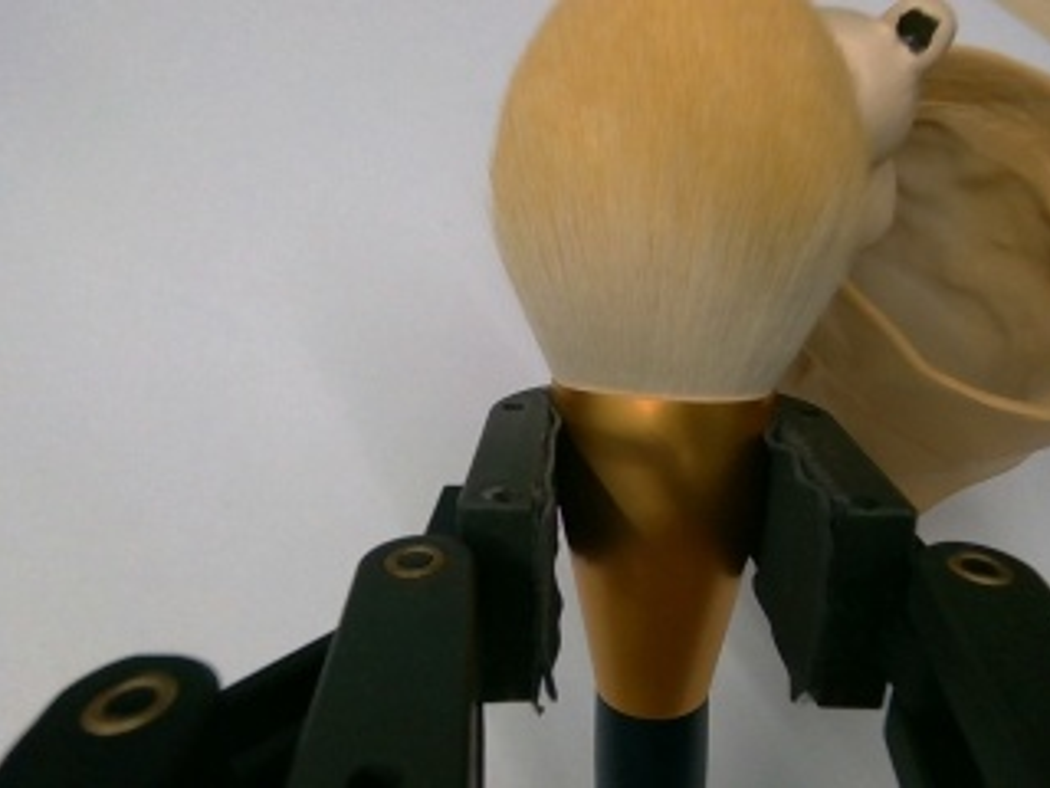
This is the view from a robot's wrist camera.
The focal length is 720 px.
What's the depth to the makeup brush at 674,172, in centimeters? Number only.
6.5
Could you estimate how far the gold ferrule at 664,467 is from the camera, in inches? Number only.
3.3
